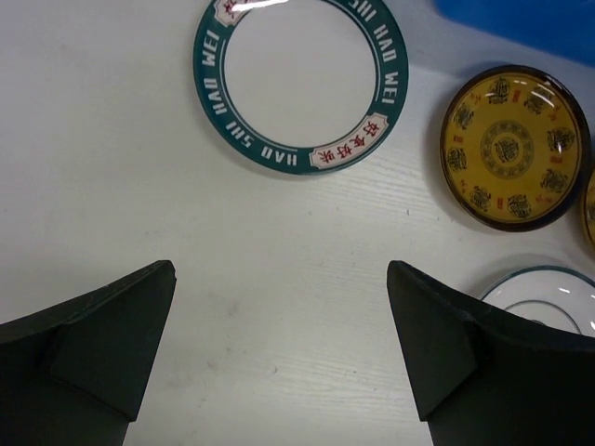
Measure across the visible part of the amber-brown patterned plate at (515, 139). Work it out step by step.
True size ≈ 14.9 cm
Edge pixels: (515, 66), (515, 230)
Size in the image = 230 - 66 = 164 px
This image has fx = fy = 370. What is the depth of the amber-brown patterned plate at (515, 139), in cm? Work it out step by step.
Distance from the camera = focal length * true size / size in the image = 370 * 14.9 / 164 = 33.6 cm
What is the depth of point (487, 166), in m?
0.334
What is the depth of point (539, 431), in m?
0.064
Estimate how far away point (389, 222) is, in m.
0.326
